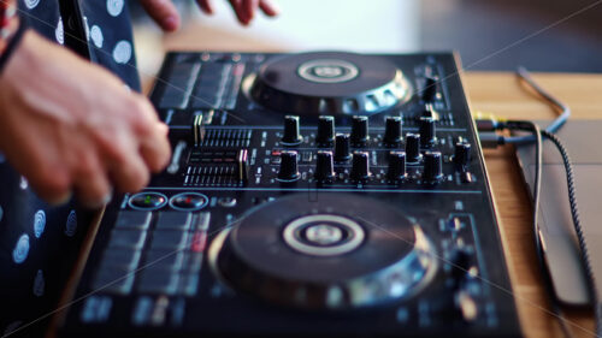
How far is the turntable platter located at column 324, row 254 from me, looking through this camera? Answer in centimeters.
Depth: 67.1 cm.

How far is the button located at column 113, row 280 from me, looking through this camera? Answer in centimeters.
Depth: 67.8 cm.

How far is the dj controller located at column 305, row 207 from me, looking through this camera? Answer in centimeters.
Depth: 73.0 cm.

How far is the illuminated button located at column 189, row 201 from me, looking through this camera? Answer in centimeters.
Depth: 76.3 cm.

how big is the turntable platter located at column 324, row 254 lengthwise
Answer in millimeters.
It measures roughly 138 mm.

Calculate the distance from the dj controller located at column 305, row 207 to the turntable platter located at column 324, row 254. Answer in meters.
Approximately 0.065 m.

